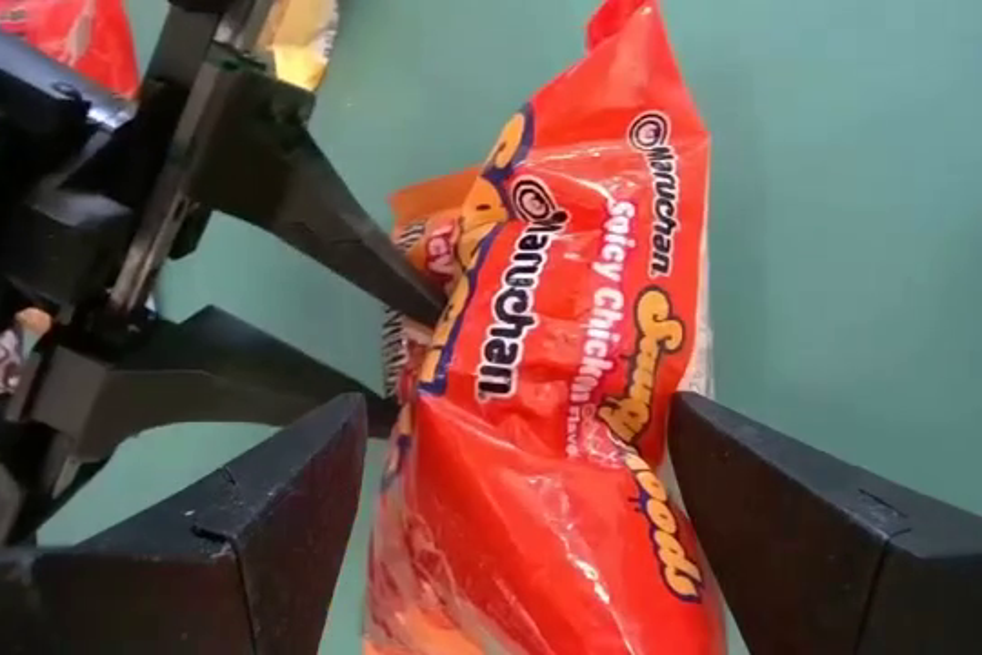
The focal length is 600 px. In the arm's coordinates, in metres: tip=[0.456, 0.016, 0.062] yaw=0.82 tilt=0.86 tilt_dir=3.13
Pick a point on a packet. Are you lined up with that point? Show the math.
Packet: pixel (537, 554)
Where the gripper would land, going straight down: (534, 429)
Gap right in the picture ≈ 0.006 m
Gap up in the picture ≈ -0.020 m
Picture right, in the arm's axes = (cos(yaw), sin(yaw)) = (cos(0.82), sin(0.82)) = (0.682, 0.731)
Picture up, in the arm's axes = (-sin(yaw), cos(yaw)) = (-0.731, 0.682)
Move = gap right · picture right + gap up · picture up = 0.006 · (0.682, 0.731) + (-0.020) · (-0.731, 0.682) = (0.019, -0.009) m
Target = tip + move = (0.456, 0.016) + (0.019, -0.009) = (0.475, 0.007) m
Length of the move = √(0.019² + (-0.009)²) = 0.021 m
Lined up (within 0.02 m)? 0.021 ≥ 0.02, so no
